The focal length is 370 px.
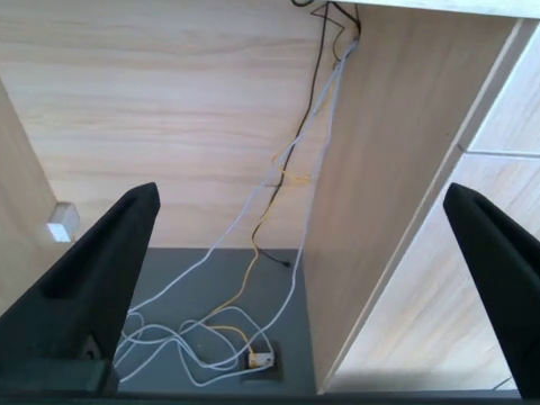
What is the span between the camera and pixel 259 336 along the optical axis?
1015mm

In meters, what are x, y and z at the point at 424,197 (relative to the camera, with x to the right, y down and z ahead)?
(0.179, -0.004, 0.441)

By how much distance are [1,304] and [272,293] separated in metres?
0.639

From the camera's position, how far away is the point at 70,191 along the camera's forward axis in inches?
40.25

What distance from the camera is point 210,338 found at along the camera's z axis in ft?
3.318

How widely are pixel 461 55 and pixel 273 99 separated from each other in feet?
1.668

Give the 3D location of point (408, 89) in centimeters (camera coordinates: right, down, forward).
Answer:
(17.9, -14.4, 49.7)

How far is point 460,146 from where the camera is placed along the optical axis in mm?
376

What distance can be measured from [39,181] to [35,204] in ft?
0.187

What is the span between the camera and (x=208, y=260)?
1155 mm

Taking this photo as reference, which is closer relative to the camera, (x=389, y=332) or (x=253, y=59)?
(x=389, y=332)

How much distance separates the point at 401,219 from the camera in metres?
0.503

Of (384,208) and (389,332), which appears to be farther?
(389,332)

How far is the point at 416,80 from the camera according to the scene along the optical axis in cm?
47.5

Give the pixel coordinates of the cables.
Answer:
[188,338]

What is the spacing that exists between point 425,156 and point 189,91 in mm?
560

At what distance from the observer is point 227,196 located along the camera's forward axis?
41.22 inches
